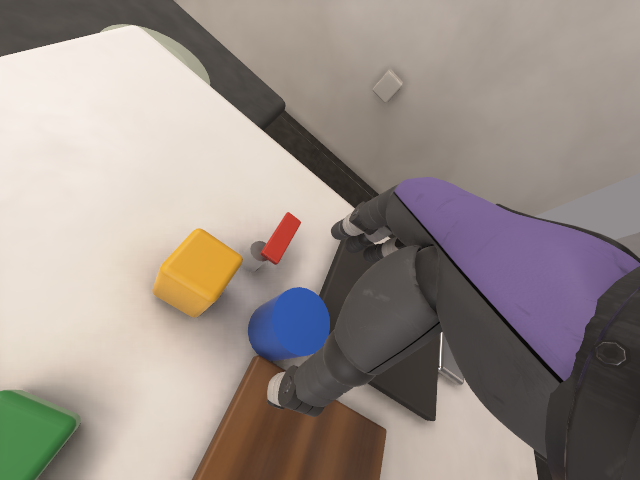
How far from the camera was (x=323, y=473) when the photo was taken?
20.7cm

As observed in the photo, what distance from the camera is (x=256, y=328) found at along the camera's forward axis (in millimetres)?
215

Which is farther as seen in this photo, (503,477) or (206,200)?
(503,477)

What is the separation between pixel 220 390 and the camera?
0.201 m

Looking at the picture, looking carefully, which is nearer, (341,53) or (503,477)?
(503,477)

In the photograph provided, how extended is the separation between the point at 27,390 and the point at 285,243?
183 mm

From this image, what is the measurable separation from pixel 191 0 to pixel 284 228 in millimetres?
1786

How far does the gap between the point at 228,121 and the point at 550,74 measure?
146.5 centimetres

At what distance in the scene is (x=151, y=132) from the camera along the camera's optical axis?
10.08 inches

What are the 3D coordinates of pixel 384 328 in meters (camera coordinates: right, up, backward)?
(0.020, -0.027, -0.082)

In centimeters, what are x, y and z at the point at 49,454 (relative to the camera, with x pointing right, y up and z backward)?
(-12.9, -10.2, -12.7)

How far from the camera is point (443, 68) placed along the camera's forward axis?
123.5 centimetres

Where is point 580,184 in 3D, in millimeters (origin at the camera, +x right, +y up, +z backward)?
(1353, 288, -1386)

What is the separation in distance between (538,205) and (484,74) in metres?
0.822

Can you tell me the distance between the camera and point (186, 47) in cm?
56.6

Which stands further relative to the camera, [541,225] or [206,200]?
[206,200]

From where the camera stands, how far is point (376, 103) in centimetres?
143.8

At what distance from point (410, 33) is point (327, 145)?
0.706m

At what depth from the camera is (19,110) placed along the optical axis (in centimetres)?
20.3

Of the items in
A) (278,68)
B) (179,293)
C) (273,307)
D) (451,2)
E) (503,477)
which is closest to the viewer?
(179,293)

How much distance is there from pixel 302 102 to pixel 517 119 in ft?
3.649

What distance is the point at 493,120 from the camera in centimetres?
131.4

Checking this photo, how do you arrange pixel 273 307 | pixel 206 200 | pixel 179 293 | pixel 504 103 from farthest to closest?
pixel 504 103
pixel 206 200
pixel 273 307
pixel 179 293
